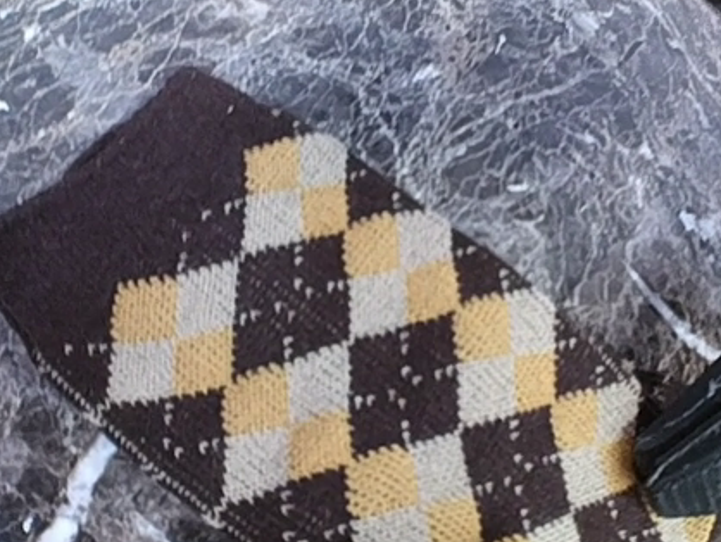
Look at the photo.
Query: Find the distance between the spot at pixel 30,237 and the spot at pixel 399,170.
A: 8.6 centimetres
B: 5.1 centimetres
Result: A
Query: How much more distant from the viewpoint is the spot at pixel 223,31 than the spot at pixel 664,506?
A: 20.0 centimetres
B: 4.0 centimetres
C: 6.8 centimetres
D: 11.7 centimetres
Result: B
Query: How far away does the spot at pixel 539,320 sit from the point where this was shot?
A: 12.6 centimetres
B: 8.9 centimetres
Result: A
Query: Checking: how far is the spot at pixel 539,320 from the spot at pixel 664,506?
A: 10.5 centimetres
B: 7.3 centimetres
C: 5.1 centimetres
D: 3.5 centimetres
Result: C
Query: Give me the range from the camera to the spot at pixel 30,237.
A: 6.9 centimetres
B: 10.9 centimetres
C: 4.4 centimetres
Result: B
Query: how far away is the spot at pixel 399,170 from the camera in this shot
A: 4.8 centimetres
B: 14.3 centimetres
C: 2.8 centimetres
D: 8.3 centimetres
Result: B
Query: depth from camera for the spot at pixel 106,268
A: 21.8 centimetres
B: 11.2 centimetres
Result: B
Query: From where this photo was taken, how far away is the spot at pixel 256,100?
A: 13.5 centimetres
B: 7.0 centimetres
Result: A
